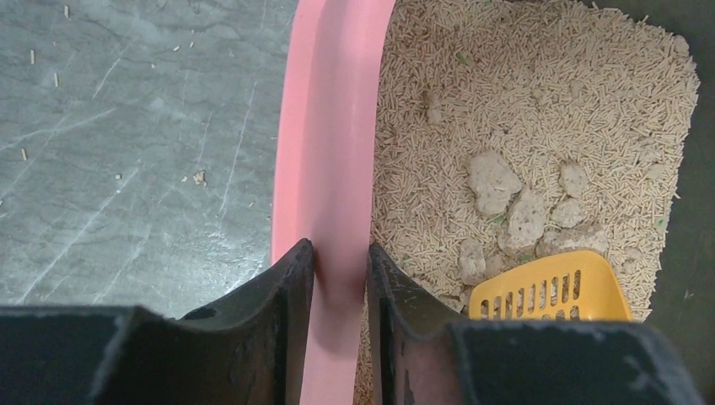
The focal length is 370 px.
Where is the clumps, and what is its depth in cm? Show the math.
Location: (493, 180)
Edges: (470, 158), (507, 205)
Span in pixels = sqrt((507 - 470)**2 + (205 - 158)**2) = 60 px
True span ~ 3.9 cm
Distance = focal length * true span / span in pixels = 370 * 3.9 / 60 = 24.1 cm
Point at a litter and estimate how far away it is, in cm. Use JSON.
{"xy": [506, 84], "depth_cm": 22.5}
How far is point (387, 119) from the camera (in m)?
0.221
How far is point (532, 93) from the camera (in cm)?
22.6
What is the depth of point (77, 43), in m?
0.224
